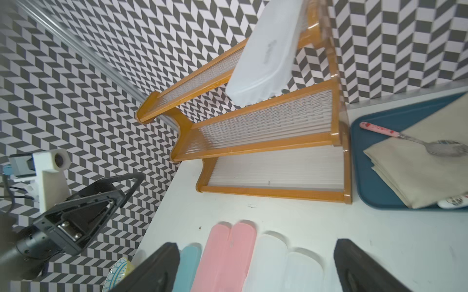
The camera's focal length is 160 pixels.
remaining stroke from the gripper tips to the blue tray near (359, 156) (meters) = 0.262
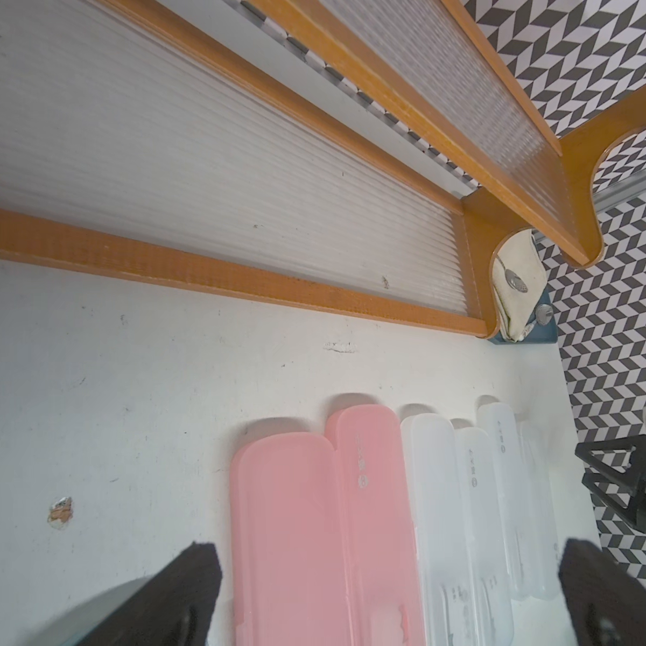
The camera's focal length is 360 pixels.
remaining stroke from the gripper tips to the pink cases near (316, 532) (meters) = 0.111
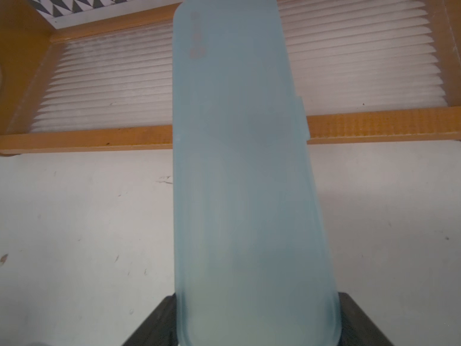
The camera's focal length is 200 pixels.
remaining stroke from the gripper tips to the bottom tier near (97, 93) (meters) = 0.196
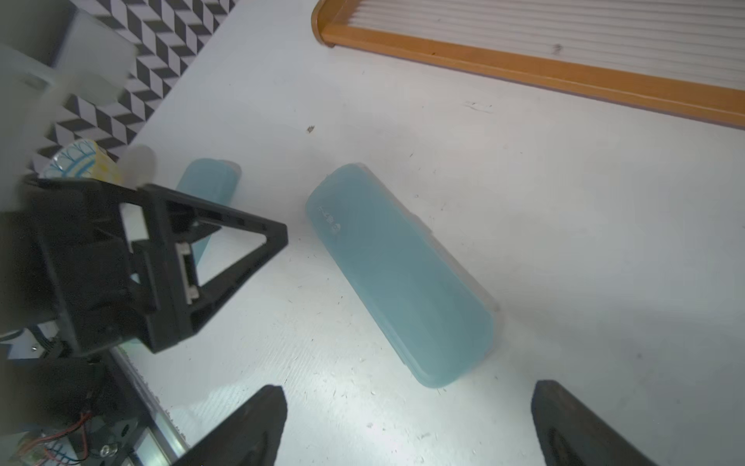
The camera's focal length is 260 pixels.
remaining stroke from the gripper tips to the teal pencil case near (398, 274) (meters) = 0.135
